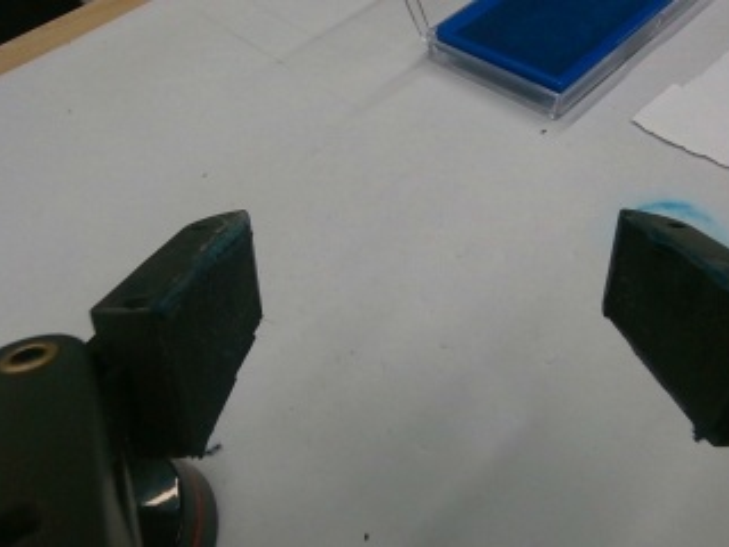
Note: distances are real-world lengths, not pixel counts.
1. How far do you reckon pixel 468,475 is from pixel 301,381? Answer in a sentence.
It comes to 6.5 cm.
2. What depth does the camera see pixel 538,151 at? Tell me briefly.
About 21.8 cm from the camera.
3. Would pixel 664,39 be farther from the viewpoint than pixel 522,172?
Yes
